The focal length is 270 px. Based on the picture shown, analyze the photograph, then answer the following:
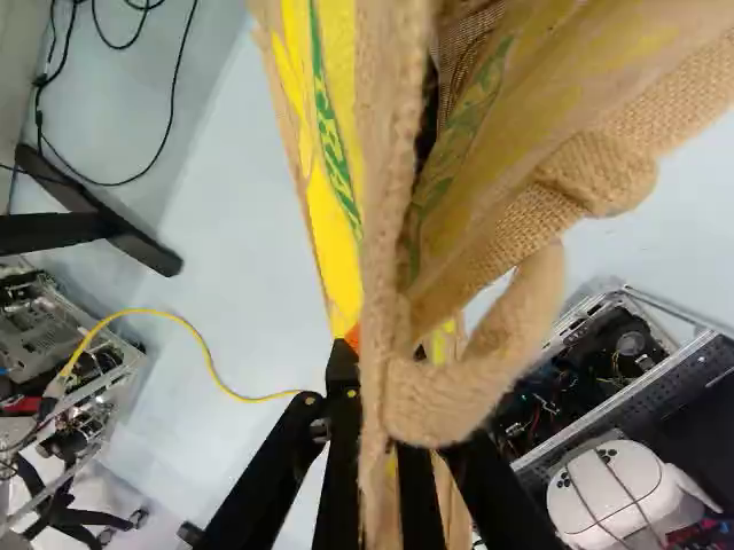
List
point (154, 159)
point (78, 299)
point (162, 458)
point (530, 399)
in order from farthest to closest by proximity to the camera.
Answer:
point (162, 458) > point (78, 299) > point (154, 159) > point (530, 399)

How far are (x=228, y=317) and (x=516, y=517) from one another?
907 mm

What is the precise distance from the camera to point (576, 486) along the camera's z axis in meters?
0.36

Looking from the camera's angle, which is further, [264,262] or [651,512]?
[264,262]

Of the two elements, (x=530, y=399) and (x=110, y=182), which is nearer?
(x=530, y=399)

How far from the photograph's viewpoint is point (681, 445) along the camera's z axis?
37.9 centimetres

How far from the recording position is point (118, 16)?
643 millimetres

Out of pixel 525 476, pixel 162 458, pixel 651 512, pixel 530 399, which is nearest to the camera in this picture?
pixel 651 512

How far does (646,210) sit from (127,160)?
132.3cm

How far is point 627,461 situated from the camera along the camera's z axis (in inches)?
13.74

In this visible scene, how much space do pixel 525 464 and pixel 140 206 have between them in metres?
1.12

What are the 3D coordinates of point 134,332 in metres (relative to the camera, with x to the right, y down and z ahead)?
(-0.809, 0.158, 0.900)

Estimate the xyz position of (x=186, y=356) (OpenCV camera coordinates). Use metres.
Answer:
(-0.633, 0.236, 0.900)

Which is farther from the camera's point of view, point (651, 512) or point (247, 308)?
point (247, 308)

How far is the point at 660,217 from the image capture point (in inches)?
24.41

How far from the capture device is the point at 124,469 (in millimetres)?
1124

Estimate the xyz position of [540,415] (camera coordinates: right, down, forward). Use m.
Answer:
(0.376, 0.301, 0.631)

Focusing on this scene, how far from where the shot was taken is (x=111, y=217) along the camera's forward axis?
75.0 cm

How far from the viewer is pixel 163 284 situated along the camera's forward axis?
0.83 m

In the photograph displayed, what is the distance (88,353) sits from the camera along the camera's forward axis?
744mm

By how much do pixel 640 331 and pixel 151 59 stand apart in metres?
1.30

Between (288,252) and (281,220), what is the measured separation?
87 millimetres

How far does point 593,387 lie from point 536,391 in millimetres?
113
